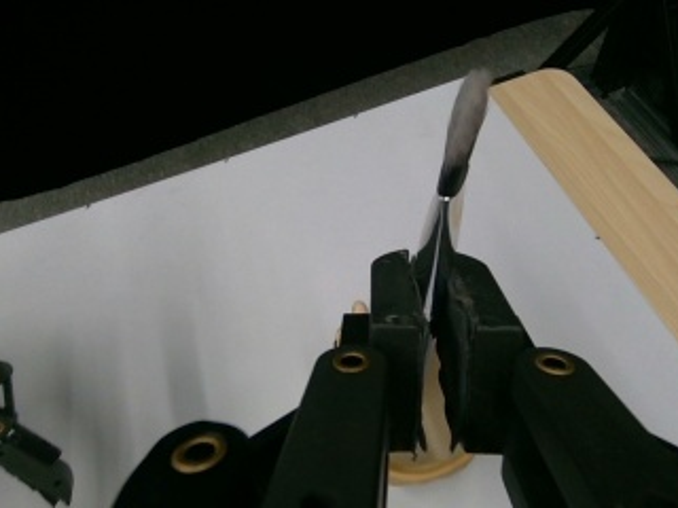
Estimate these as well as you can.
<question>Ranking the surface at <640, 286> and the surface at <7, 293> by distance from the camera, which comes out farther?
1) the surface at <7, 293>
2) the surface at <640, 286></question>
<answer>1</answer>
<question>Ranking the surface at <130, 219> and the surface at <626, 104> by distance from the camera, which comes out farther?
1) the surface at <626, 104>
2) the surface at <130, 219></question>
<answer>1</answer>
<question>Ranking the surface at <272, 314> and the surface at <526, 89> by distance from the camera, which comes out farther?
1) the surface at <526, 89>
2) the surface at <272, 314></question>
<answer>1</answer>
